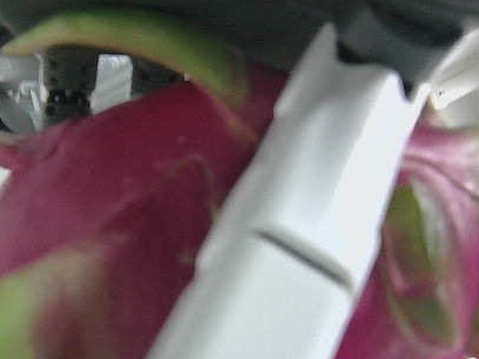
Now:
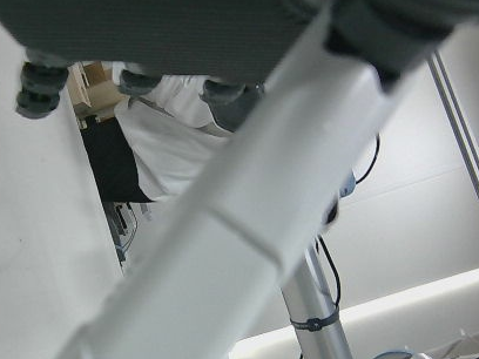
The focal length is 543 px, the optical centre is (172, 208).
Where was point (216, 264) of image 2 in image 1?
moved
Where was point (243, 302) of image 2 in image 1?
moved
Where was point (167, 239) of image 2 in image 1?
moved
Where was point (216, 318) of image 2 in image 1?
moved
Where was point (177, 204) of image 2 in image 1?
moved
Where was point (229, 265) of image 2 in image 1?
moved
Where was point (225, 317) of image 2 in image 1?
moved
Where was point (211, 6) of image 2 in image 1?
moved
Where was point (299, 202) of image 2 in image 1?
moved
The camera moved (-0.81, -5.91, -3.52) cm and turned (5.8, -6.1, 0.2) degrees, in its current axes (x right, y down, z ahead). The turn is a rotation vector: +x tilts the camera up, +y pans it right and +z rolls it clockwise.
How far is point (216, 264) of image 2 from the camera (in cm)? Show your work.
Match in image 1: it moved, so can't triangulate
Depth ≈ 7.2 cm
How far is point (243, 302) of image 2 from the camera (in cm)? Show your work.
Match in image 1: it moved, so can't triangulate
Depth ≈ 7.2 cm
